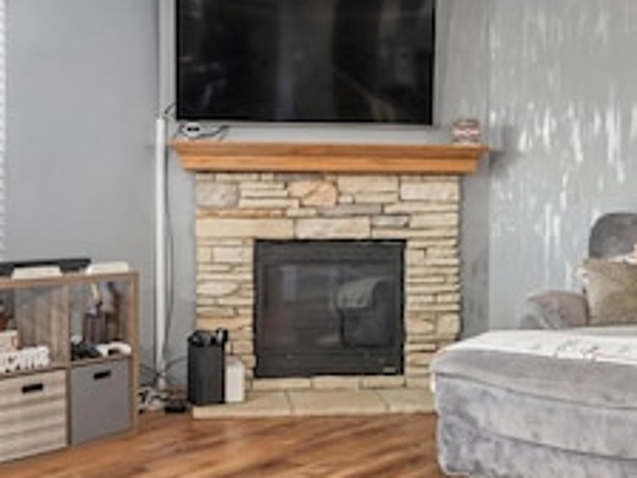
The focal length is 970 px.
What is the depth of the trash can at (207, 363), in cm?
499.2
